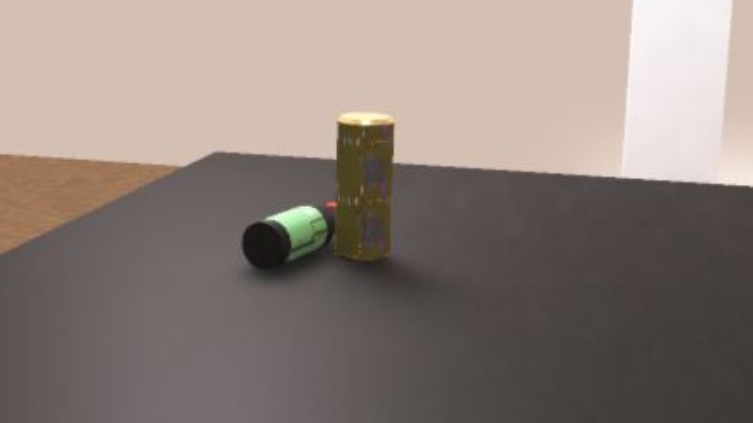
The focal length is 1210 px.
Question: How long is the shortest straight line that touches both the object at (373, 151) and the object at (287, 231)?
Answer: 0.6 cm

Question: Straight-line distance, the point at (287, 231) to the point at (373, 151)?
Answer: 10.8 cm

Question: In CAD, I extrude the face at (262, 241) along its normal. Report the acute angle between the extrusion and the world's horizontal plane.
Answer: 0°

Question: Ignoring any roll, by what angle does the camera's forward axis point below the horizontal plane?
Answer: 12°

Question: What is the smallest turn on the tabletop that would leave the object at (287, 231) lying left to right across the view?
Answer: 64°

